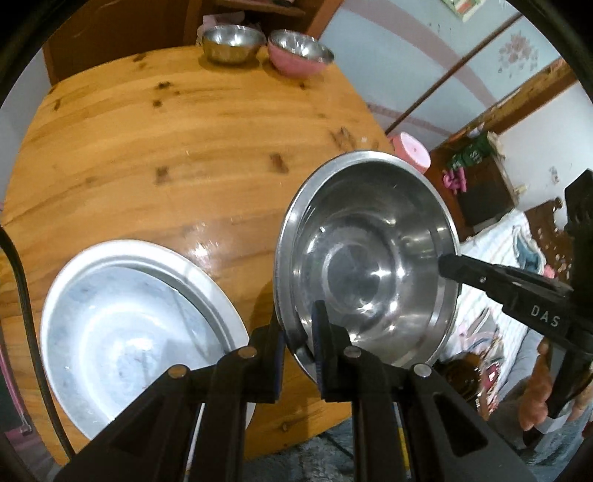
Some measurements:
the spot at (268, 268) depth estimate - 22.6 centimeters.
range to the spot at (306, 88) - 33.1 centimeters.
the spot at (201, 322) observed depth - 15.9 centimeters.
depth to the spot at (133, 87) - 21.5 centimeters.
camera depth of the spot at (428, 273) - 16.2 centimeters.
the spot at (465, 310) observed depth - 60.3 centimeters.
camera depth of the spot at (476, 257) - 78.4 centimeters.
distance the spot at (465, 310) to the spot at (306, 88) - 79.5 centimeters.
